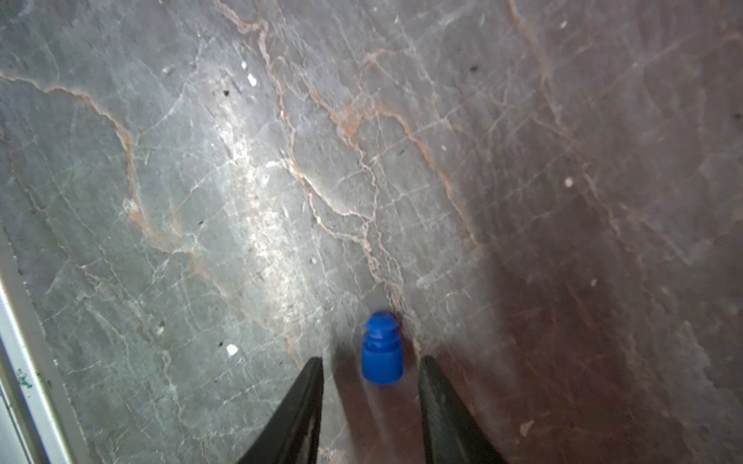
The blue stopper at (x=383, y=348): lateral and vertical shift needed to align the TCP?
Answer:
0.5 cm to the right, then 0.9 cm up
